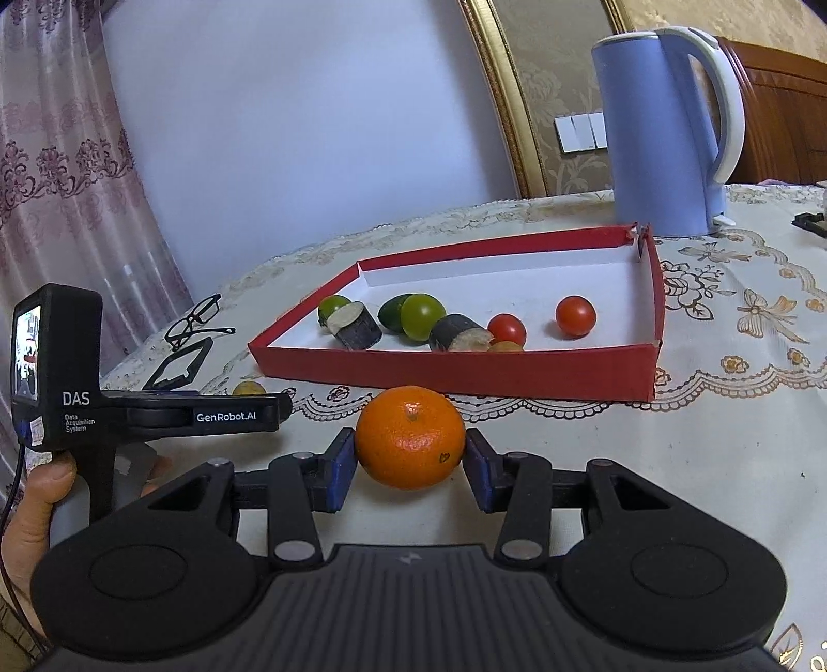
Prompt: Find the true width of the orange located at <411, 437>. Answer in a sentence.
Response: To grasp the orange located at <411, 437>, the gripper must open about 36 millimeters.

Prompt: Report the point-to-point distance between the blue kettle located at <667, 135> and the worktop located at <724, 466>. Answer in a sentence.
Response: The distance separating the blue kettle located at <667, 135> and the worktop located at <724, 466> is roughly 340 millimeters.

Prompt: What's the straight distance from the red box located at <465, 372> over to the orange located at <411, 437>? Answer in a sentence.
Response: The segment joining the red box located at <465, 372> and the orange located at <411, 437> has a length of 102 millimeters.

